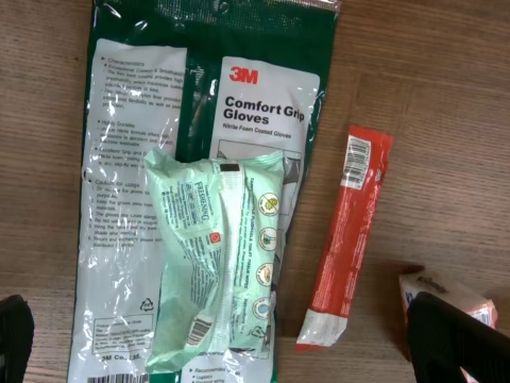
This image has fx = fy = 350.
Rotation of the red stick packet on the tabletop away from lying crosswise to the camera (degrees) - 76 deg
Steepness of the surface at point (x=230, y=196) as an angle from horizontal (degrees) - 12 deg
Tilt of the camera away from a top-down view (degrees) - 13 deg
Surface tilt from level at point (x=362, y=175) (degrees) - 6 deg
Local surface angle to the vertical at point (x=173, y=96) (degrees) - 88 deg
